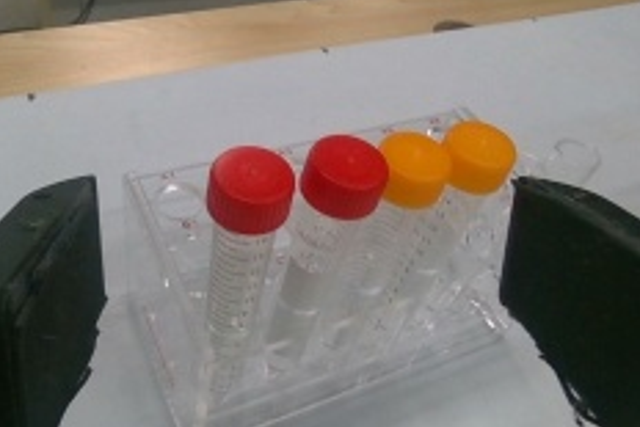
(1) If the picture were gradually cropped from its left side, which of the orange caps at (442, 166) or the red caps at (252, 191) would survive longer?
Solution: The orange caps.
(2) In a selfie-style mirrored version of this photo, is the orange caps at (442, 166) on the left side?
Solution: Yes.
